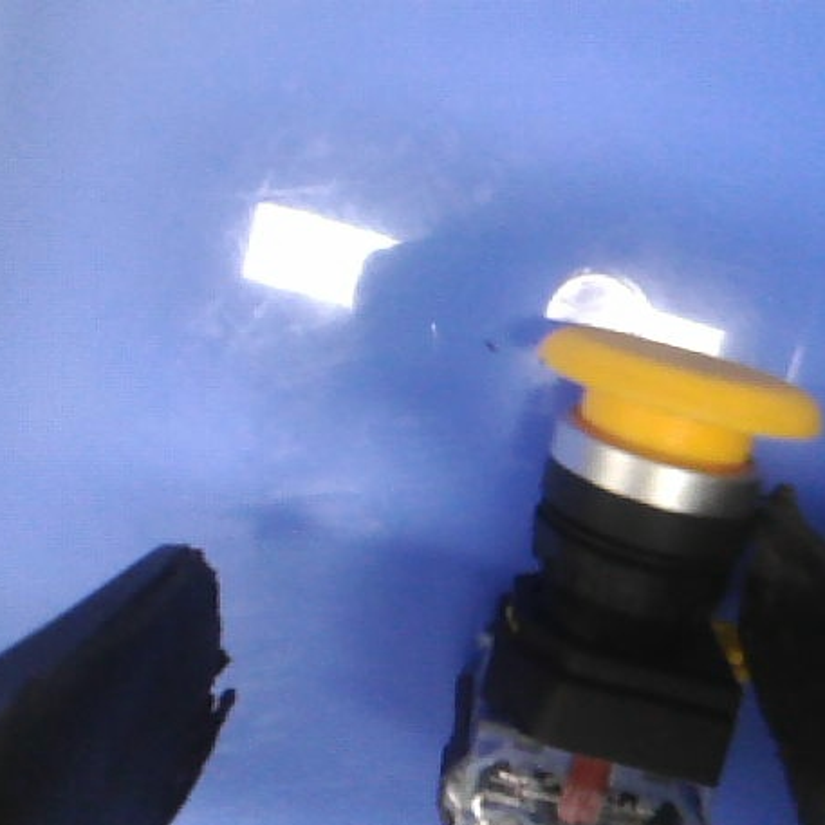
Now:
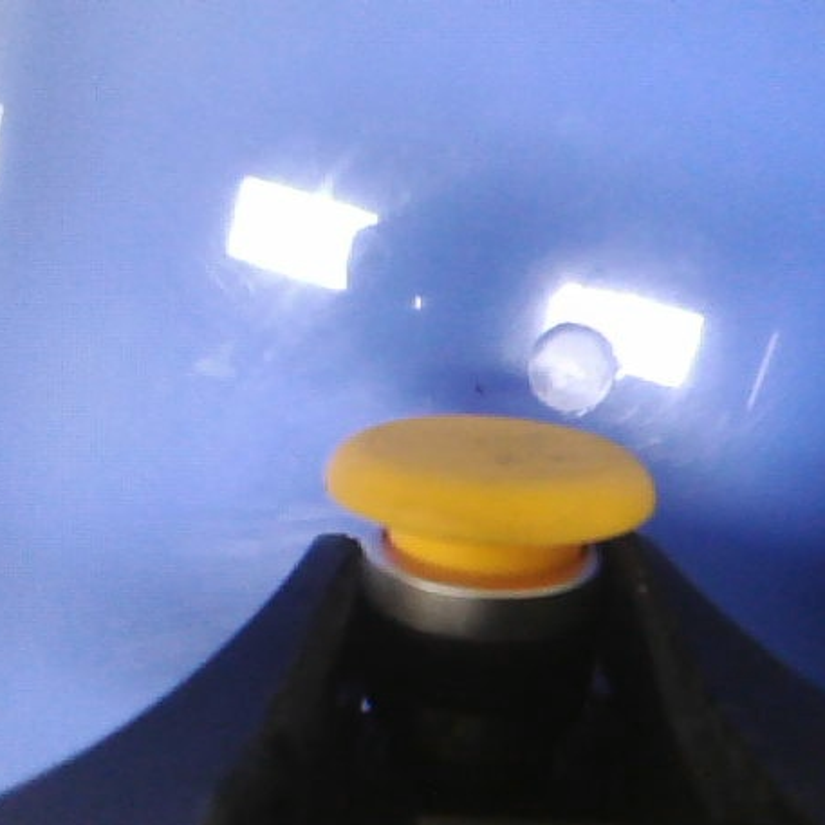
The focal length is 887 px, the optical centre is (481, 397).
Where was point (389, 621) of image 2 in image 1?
on the gripper
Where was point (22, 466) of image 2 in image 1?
out of view
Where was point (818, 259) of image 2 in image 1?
out of view
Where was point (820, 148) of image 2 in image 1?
out of view
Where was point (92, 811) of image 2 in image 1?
on the gripper
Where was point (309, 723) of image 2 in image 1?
on the gripper
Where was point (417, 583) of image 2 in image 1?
moved
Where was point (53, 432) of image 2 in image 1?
out of view
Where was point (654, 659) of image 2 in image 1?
on the gripper
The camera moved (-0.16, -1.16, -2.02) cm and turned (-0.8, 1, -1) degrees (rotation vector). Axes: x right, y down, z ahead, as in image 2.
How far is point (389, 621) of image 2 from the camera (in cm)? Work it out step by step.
Match in image 1: it moves with the camera, so can't triangulate
Depth by eye ~ 9.4 cm
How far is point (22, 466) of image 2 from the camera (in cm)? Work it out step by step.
Match in image 1: out of view, so can't triangulate
Depth by eye ~ 15.5 cm
